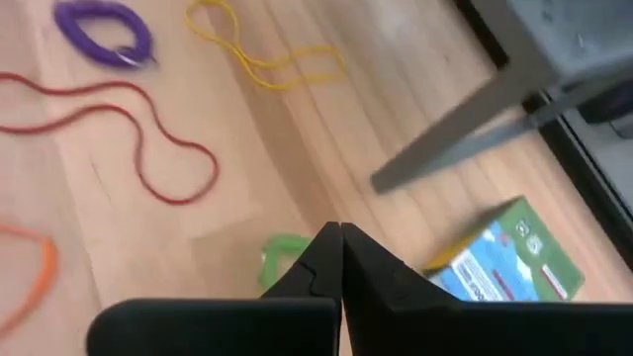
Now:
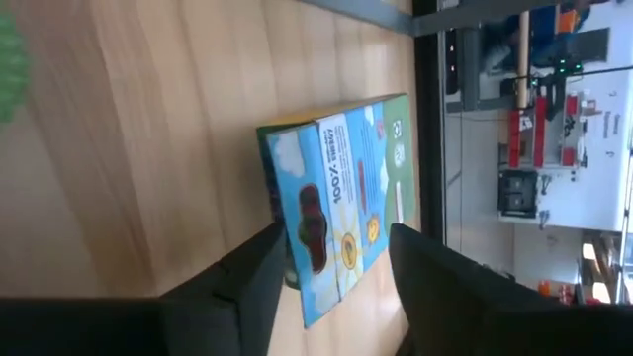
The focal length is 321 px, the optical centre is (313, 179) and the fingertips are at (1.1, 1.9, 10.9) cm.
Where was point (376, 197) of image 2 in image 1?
[521, 286]
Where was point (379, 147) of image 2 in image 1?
[508, 251]
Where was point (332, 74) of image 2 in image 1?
[464, 197]
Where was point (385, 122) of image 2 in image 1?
[506, 231]
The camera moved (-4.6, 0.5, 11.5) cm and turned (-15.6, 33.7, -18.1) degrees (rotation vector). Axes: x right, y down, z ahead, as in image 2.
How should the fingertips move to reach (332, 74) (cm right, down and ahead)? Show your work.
Match in image 1: (464, 197)
Lens distortion: small
Without the rotation = (464, 197) rotated by (15.6, -33.7, 18.1) degrees = (269, 123)
Parallax in x = 269 - 332 = -63 px
Pixels from centre = 269 - 313 = -44 px
Depth = (focal length * move right - pixels from centre * move ahead) / parallax = (321 * (-4.6) - (-44) * 11.5) / (-63) = (-1476.6 - (-506)) / (-63) = -970.6 / (-63) = 15.4 cm
Right of the camera = (x - centre x) * depth / focal length = (332 - 313) * 15.4 / 321 = 0.9 cm
Down from the camera = (y - centre y) * depth / focal length = (74 - 179) * 15.4 / 321 = -5.0 cm
Offset = (right, down, depth) - fingertips = (0.9, -5.0, 15.4) - (1.1, 1.9, 10.9) = (-0.2, -6.9, 4.5) cm
Between the fingers? no
